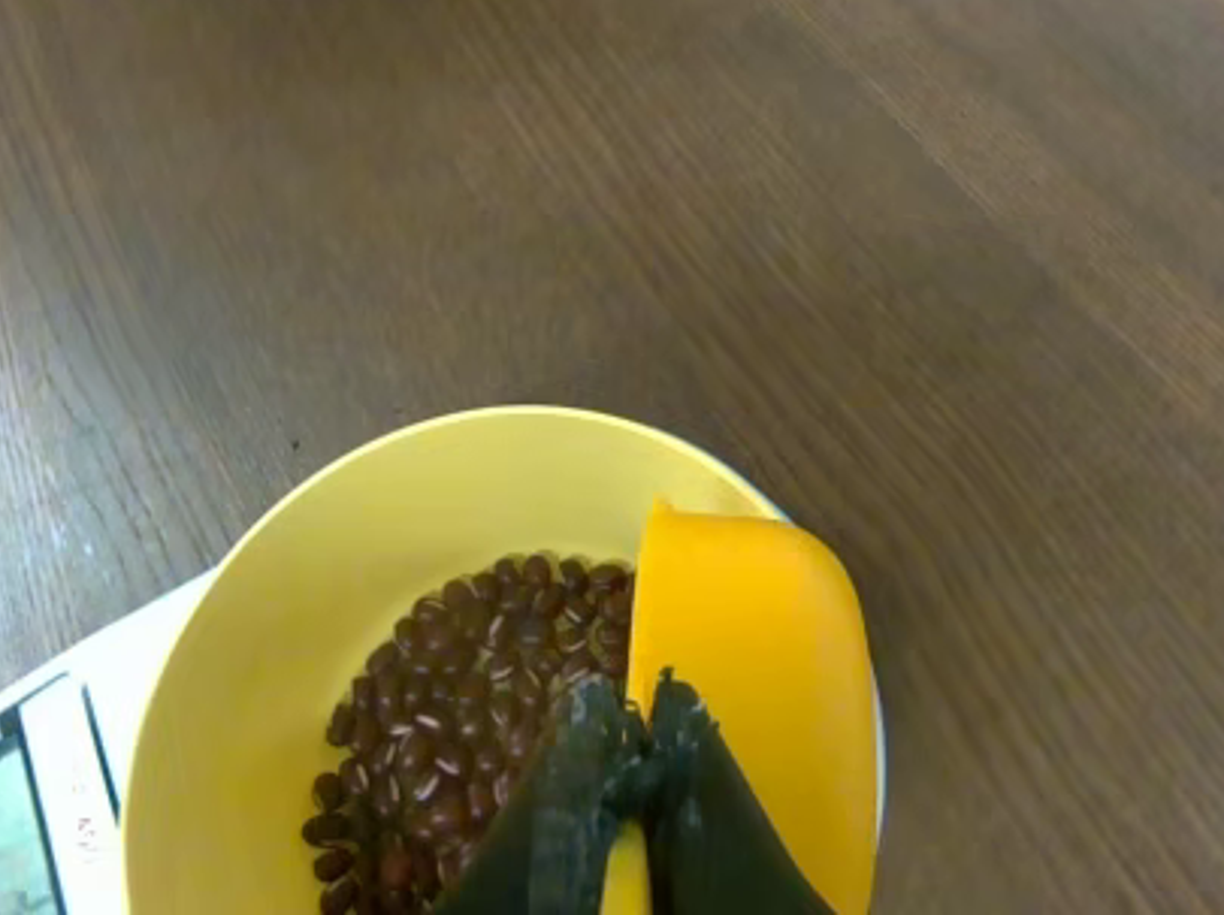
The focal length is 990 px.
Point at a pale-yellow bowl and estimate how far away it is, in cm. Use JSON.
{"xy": [521, 478], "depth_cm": 19.5}
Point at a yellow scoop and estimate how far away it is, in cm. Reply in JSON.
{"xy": [744, 602], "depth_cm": 12.1}
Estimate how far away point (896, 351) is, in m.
0.279
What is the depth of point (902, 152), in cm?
31.4
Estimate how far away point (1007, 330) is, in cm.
27.8
